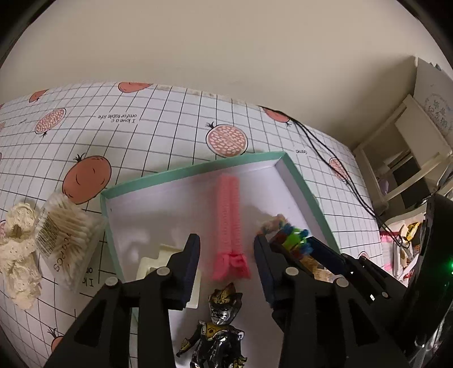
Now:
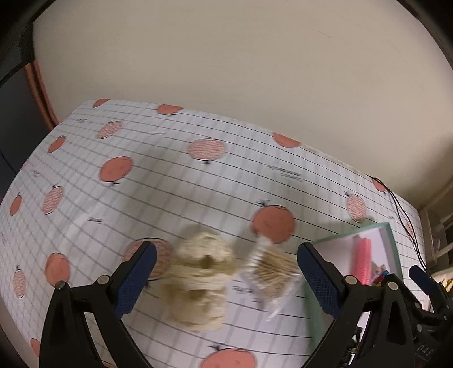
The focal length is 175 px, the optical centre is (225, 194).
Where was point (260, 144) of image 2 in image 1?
[100, 98]
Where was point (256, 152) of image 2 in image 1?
[92, 107]
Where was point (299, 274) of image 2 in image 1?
[80, 238]
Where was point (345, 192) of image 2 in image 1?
[209, 124]
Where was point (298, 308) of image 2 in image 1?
hidden
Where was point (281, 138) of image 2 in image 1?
[127, 85]
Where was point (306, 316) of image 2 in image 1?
hidden
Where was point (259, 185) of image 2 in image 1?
[81, 140]
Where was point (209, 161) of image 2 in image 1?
[47, 132]
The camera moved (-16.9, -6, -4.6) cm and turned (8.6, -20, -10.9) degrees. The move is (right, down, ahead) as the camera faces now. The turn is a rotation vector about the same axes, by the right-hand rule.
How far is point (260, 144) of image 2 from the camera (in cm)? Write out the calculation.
In image 1: (100, 98)
Lens distortion: too large to triangulate
Depth ≈ 34.0 cm
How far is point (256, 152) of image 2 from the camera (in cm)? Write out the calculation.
In image 1: (92, 107)
Lens distortion: too large to triangulate
Depth ≈ 32.6 cm
